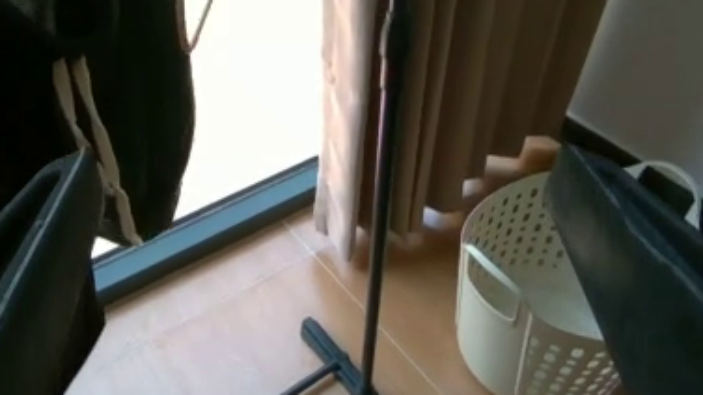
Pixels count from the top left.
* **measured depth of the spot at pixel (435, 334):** 4.5 feet
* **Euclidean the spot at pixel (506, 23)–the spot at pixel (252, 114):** 2.0 feet
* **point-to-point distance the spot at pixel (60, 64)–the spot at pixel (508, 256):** 3.8 feet
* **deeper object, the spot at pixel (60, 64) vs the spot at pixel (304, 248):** the spot at pixel (304, 248)
